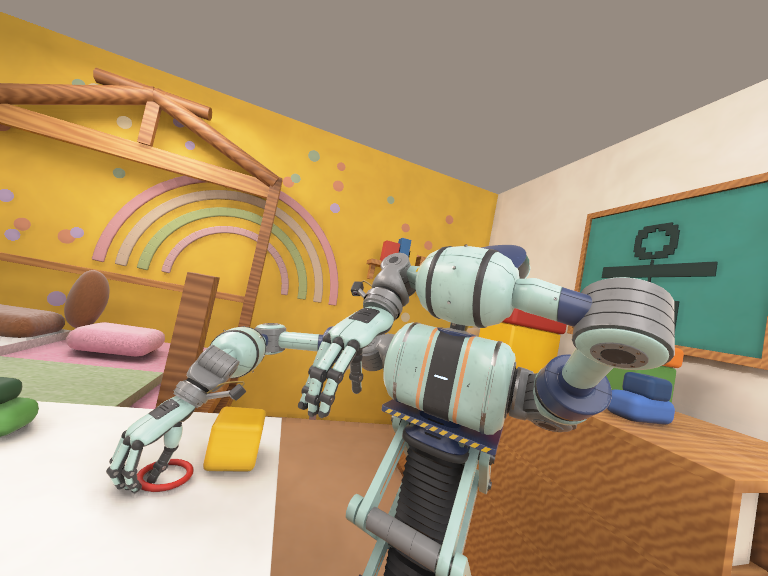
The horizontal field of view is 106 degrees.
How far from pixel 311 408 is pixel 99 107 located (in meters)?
3.084

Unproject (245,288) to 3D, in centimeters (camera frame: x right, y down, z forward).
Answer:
(-117.7, 0.4, 247.4)

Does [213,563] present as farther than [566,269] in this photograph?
No

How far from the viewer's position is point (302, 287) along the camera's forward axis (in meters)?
2.598

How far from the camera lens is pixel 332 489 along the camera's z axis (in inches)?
69.83

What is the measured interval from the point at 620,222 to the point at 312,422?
9.151 feet

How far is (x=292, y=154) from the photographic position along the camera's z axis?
257.0 cm

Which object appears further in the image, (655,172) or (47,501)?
(655,172)

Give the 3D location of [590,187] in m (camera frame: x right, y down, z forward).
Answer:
(1.543, -0.751, 2.176)

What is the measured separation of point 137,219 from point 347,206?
164.4 centimetres

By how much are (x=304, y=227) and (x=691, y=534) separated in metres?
2.653

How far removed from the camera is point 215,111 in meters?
2.385

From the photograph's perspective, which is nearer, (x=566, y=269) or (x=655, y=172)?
(x=655, y=172)

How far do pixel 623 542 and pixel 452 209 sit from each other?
2723mm

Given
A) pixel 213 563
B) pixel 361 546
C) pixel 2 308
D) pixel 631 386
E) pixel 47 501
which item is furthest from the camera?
pixel 2 308

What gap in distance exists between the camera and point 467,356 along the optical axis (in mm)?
673

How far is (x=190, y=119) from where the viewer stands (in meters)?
2.137

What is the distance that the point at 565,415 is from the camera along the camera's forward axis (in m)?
0.525

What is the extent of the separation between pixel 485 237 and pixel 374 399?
2.064m

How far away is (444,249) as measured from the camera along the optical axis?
1.452 ft

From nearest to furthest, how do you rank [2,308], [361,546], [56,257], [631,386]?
1. [631,386]
2. [361,546]
3. [2,308]
4. [56,257]

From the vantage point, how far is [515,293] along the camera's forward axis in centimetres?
39.2

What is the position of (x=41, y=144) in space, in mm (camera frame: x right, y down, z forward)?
(-2425, -1016, 2062)
